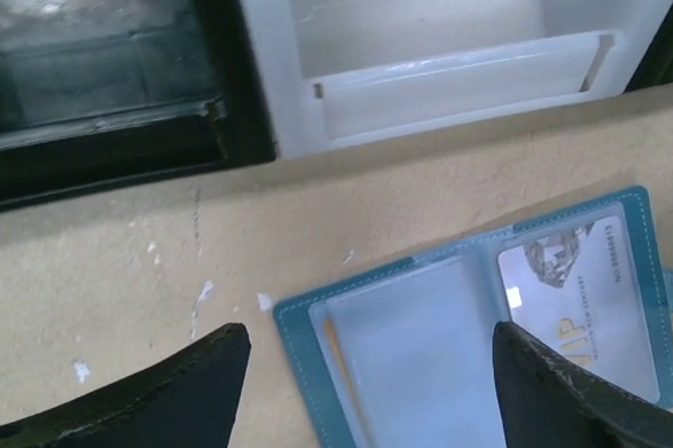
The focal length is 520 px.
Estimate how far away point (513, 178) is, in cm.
21.1
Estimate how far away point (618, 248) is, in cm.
21.3
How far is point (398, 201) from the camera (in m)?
0.204
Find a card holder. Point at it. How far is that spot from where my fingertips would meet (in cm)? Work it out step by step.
Where the fingertips would meet: pixel (368, 334), depth ~ 14.8 cm
Card holder: pixel (388, 345), depth ~ 20.2 cm
Ahead = object depth - fingertip depth = 20.2 - 14.8 = 5.4 cm
Right of the fingertips ~ 0.5 cm
Down from the fingertips ~ 1.3 cm
Total distance = sqrt(ahead**2 + right**2 + down**2) = sqrt(5.4**2 + 0.5**2 + 1.3**2) = 5.6 cm
